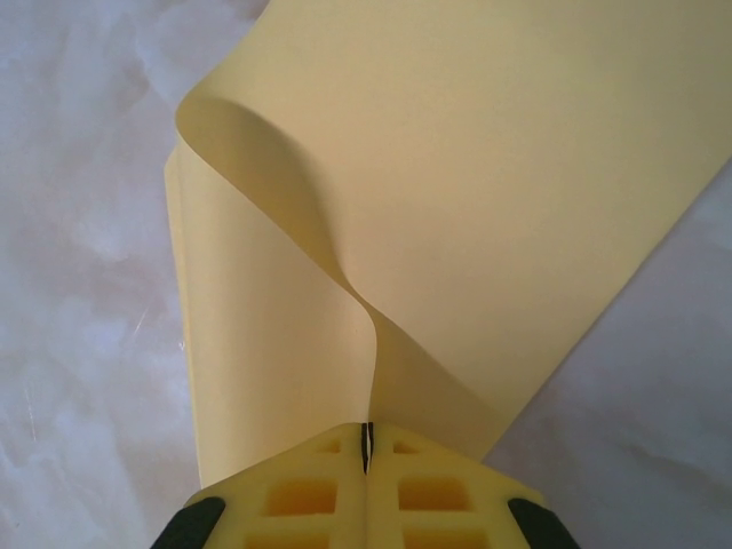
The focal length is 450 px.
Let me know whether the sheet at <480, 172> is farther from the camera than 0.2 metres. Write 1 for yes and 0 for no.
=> 0
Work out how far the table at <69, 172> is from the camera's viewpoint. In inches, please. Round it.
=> 5 inches
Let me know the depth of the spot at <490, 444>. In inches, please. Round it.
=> 4 inches
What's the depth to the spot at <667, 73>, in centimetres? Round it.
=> 8 centimetres
